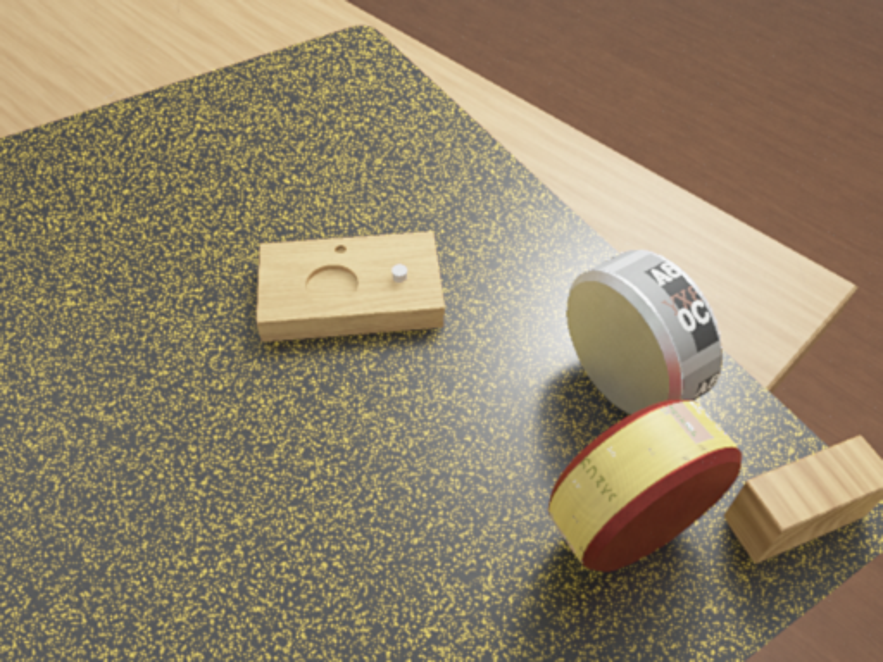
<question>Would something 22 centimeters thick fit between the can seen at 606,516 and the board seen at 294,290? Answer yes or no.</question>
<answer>no</answer>
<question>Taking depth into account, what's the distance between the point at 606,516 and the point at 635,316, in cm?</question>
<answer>10</answer>
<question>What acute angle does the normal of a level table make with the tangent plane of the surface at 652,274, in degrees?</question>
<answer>84</answer>
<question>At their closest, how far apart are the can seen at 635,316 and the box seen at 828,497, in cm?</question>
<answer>5</answer>
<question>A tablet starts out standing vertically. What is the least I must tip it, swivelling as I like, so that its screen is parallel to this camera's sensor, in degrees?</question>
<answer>51</answer>
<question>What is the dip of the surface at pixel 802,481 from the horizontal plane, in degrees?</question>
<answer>0</answer>
